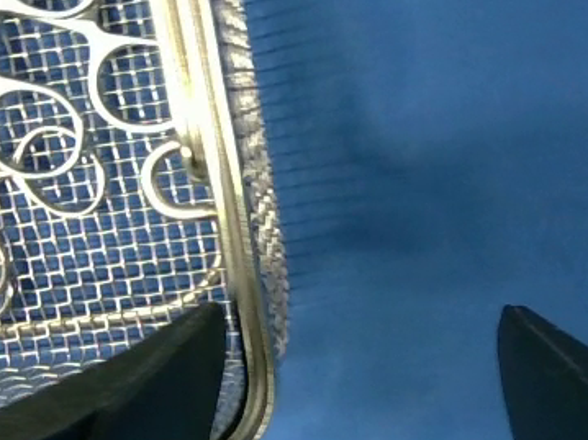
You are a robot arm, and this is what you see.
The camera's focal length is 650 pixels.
**Question:** is the camera less than 20 cm away from the spot at pixel (185, 15)
**Answer:** Yes.

**Question:** Please tell me the depth of the spot at pixel (410, 144) as seen from the camera.
**Answer:** 18.2 cm.

**Question:** Depth to the spot at pixel (108, 177), please.
**Answer:** 19.6 cm.

**Question:** Please tell me the depth of the spot at pixel (354, 367) as seen from the camera.
**Answer:** 19.9 cm.

**Question:** What's the range from the camera to the spot at pixel (338, 15)?
**Answer:** 17.9 cm.

**Question:** Looking at this photo, what's the depth of the spot at pixel (502, 280)?
**Answer:** 18.6 cm.

